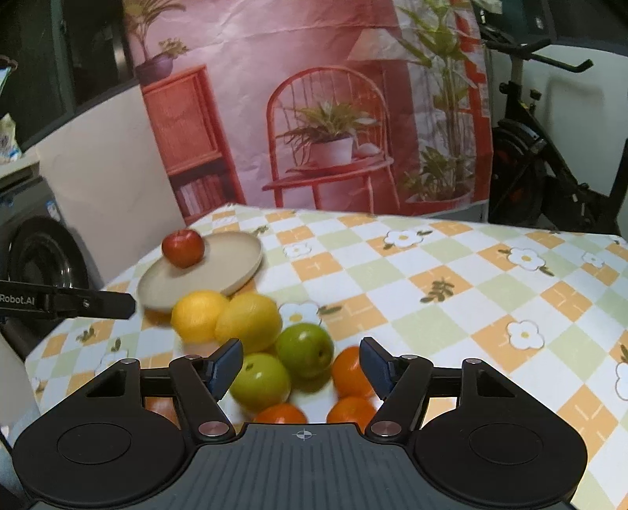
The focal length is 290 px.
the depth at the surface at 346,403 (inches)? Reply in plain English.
The surface at 346,403 appears at a camera distance of 7 inches.
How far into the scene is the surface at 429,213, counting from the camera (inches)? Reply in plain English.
In camera coordinates, the surface at 429,213 has a depth of 42 inches.
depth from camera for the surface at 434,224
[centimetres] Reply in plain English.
From the lens, the surface at 434,224 is about 42 centimetres away.
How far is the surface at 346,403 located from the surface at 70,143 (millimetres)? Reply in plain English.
The distance of the surface at 346,403 from the surface at 70,143 is about 1397 millimetres.
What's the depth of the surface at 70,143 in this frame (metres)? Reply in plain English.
The distance from the camera to the surface at 70,143 is 0.87 metres.
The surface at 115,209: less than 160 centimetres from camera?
Yep.
